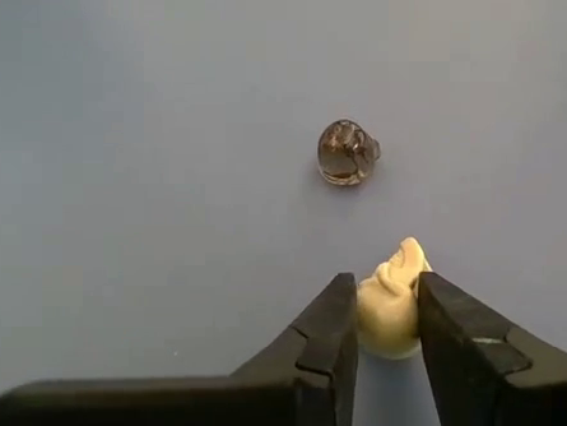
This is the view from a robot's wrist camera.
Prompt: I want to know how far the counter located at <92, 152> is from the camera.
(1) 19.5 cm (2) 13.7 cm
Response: 2

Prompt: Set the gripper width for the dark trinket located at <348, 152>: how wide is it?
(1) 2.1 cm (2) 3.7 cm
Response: 1

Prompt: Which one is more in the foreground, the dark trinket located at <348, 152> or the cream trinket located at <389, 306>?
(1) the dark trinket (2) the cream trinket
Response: 2

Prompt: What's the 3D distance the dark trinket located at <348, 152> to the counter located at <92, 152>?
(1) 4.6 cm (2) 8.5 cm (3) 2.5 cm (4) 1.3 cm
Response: 2

